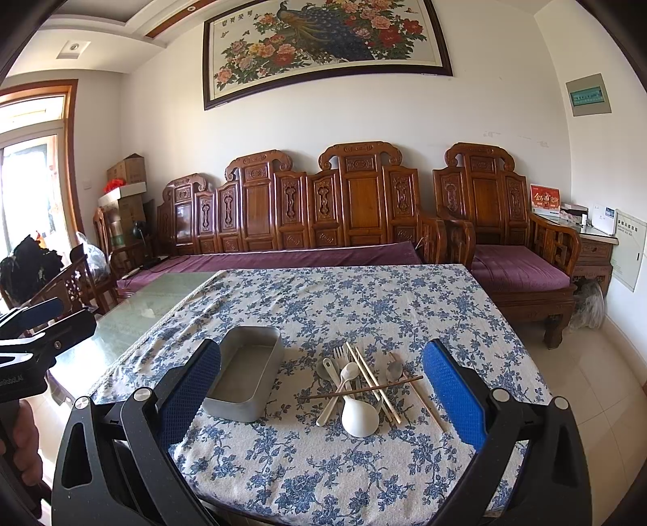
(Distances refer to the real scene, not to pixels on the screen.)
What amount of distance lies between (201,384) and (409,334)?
1.645 feet

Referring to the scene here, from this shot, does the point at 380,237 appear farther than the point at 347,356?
Yes

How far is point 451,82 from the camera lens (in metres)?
1.11

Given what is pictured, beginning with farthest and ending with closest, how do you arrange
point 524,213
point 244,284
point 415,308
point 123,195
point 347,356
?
point 123,195 > point 524,213 > point 244,284 > point 415,308 > point 347,356

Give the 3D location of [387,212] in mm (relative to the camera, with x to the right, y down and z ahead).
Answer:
(397, -369, 1445)

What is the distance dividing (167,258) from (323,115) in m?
1.62

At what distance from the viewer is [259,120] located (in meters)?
1.48

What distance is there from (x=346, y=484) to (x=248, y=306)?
56.7 centimetres

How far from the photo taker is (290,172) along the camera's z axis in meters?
1.54

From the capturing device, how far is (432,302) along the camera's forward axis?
621 millimetres

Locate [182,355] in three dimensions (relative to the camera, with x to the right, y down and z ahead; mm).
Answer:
(-337, 199, 509)

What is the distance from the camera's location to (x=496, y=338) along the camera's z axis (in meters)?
0.44

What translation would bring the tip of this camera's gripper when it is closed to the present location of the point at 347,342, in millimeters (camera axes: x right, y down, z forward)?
(50, 102, 354)

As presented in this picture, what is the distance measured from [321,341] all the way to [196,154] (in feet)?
6.11

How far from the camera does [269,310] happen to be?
678 millimetres

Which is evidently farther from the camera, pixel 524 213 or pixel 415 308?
pixel 524 213

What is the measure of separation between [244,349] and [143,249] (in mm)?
1784

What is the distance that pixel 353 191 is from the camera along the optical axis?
147.2 cm

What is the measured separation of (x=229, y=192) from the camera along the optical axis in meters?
1.66

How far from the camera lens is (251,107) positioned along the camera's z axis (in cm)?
144.4

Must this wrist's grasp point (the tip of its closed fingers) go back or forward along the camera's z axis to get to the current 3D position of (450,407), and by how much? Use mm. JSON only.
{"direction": "back", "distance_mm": 48}

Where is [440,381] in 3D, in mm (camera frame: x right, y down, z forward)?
(52, 48, 93)

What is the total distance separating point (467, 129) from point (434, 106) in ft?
0.86

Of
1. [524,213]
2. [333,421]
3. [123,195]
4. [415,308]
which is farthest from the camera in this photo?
[123,195]

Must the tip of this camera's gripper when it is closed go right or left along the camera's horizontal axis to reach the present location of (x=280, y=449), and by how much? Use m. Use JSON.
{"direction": "left", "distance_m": 0.062}

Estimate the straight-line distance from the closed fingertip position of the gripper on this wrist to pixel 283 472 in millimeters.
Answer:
274
